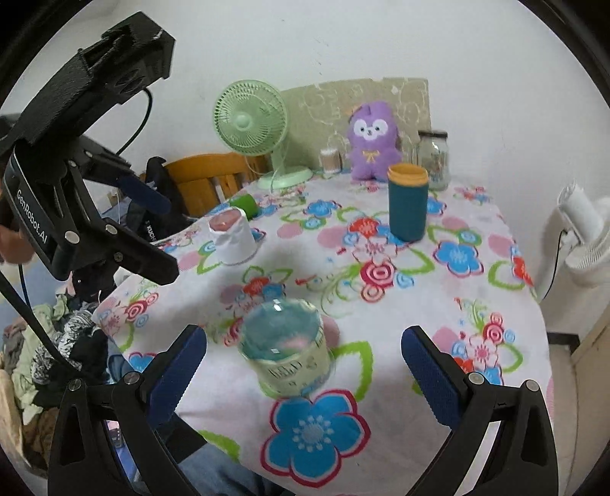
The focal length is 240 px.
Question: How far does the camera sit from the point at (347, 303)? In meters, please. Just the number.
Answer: 0.264

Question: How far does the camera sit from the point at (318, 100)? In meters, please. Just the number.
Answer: 0.584

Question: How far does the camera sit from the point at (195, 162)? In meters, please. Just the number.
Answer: 0.890

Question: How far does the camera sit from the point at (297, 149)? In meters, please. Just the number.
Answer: 0.717

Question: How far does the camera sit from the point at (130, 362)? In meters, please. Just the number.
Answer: 0.230

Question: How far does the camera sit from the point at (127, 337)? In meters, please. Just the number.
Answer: 0.268

